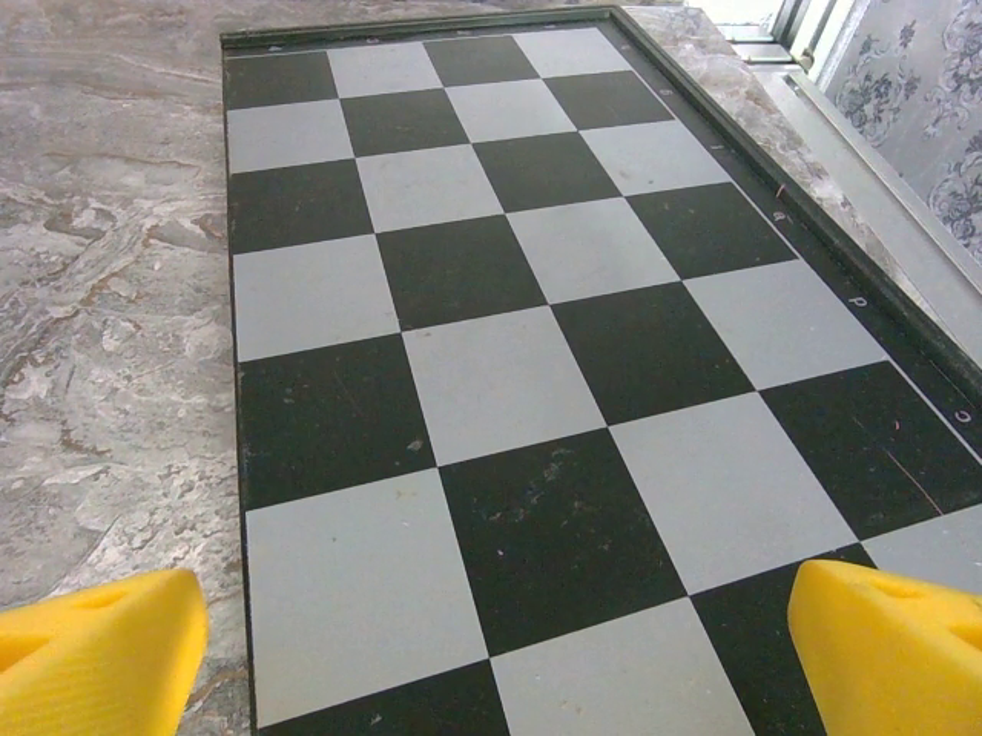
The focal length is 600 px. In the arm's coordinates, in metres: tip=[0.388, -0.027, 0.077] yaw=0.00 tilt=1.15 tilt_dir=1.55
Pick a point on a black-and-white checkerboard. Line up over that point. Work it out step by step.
Black-and-white checkerboard: pixel (522, 307)
Where the gripper would land: (494, 634)
Gap right in the image: about 0.009 m
Gap up in the image: about 0.082 m
Image right, in the arm's axes = (cos(yaw), sin(yaw)) = (cos(0.00), sin(0.00)) = (1.000, 0.000)
Image up, in the arm's axes = (-sin(yaw), cos(yaw)) = (0.000, 1.000)
Move = gap right * image right + gap up * image up = 0.009 * (1.000, 0.000) + 0.082 * (0.000, 1.000) = (0.009, 0.082) m
New position = tip + move = (0.388, -0.027) + (0.009, 0.082) = (0.397, 0.055) m
Distance to move = sqrt(0.009^2 + 0.082^2) = 0.082 m
Lined up before moving (within 0.02 m)? 0.082 >= 0.02, so no
